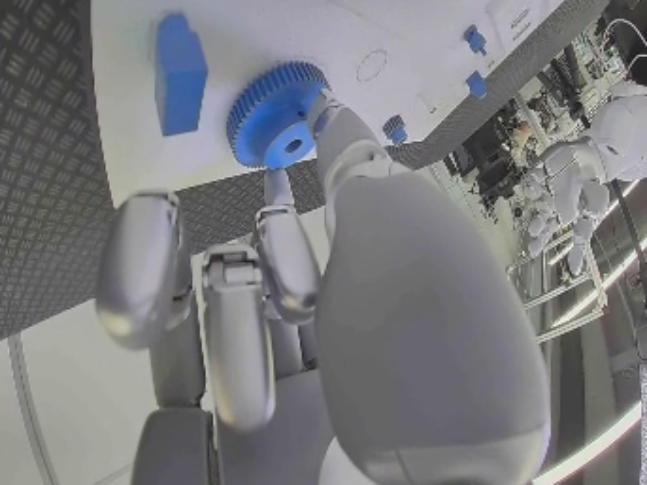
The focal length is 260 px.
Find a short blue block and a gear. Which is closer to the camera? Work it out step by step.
Short blue block: at (182, 72), depth ≈ 5.5 cm
Gear: at (280, 116), depth ≈ 11.8 cm
Comparison: 5.5 < 11.8
Closer to the camera: short blue block
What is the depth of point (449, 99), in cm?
30.0
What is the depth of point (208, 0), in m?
0.065
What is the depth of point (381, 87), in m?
0.183
